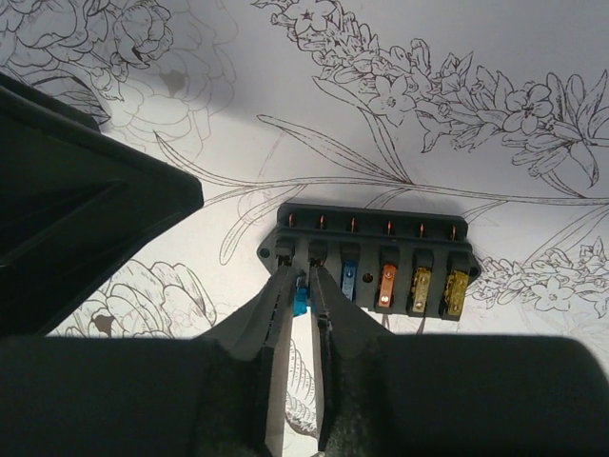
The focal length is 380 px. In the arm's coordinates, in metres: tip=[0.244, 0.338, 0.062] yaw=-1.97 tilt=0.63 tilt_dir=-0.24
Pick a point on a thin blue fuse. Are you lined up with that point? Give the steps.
Thin blue fuse: pixel (349, 267)
Spot straight below the gripper: (302, 255)
Gap right in the picture ≈ 0.023 m
Gap up in the picture ≈ -0.003 m
Picture right, in the arm's axes = (cos(yaw), sin(yaw)) = (cos(-1.97), sin(-1.97)) = (-0.389, -0.921)
Picture up, in the arm's axes = (-sin(yaw), cos(yaw)) = (0.921, -0.389)
Move = gap right × picture right + gap up × picture up = 0.023 × (-0.389, -0.921) + (-0.003) × (0.921, -0.389) = (-0.012, -0.020) m
Goal = tip + move = (0.244, 0.338) + (-0.012, -0.020) = (0.232, 0.318) m
Distance to move = √((-0.012)² + (-0.020)²) = 0.023 m
Lined up (within 0.02 m)? 0.023 ≥ 0.02, so no
